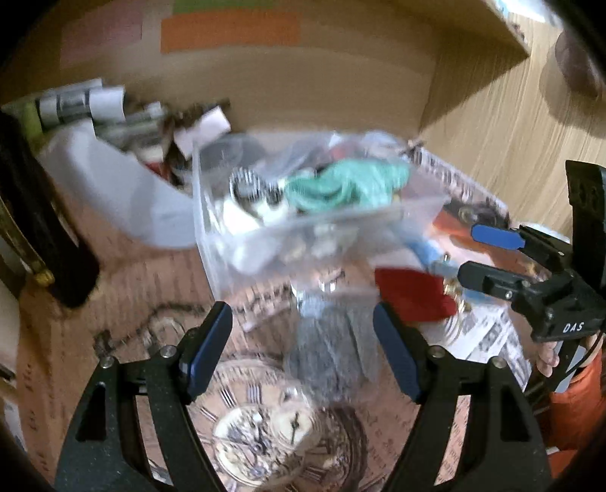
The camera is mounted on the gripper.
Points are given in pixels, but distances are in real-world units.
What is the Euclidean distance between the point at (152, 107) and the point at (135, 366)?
The straight-line distance between the point at (152, 107) and the point at (135, 366) is 30.4 centimeters.
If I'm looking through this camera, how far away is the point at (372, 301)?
The depth of the point at (372, 301) is 19.2 centimeters.
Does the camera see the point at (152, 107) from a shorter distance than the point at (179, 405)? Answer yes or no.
no
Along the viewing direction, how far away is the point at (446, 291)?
The depth at the point at (446, 291) is 18.8 centimeters.
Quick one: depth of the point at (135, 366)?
In this image, the depth of the point at (135, 366) is roughly 6.1 centimeters.
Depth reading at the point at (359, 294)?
From the viewpoint of this photo, the point at (359, 294) is 20.1 centimeters away.
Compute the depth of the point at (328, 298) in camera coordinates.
In this image, the depth of the point at (328, 298) is roughly 18.8 centimeters.
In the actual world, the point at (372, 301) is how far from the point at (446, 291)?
Straight-line distance, the point at (372, 301) to the point at (446, 291): 7.6 centimeters.
